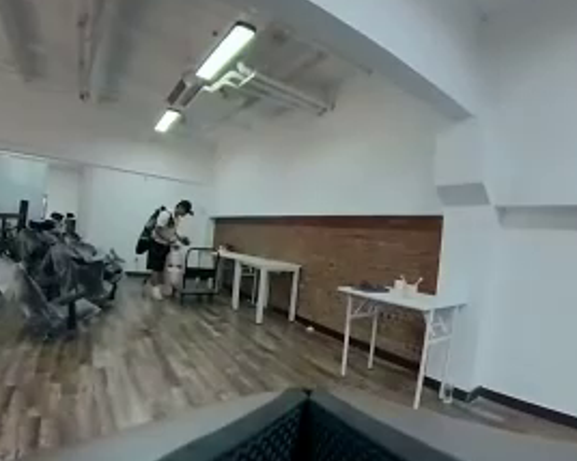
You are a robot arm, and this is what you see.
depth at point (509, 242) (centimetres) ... 209
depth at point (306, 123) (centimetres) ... 423
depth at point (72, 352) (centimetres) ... 223
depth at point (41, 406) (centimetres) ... 144
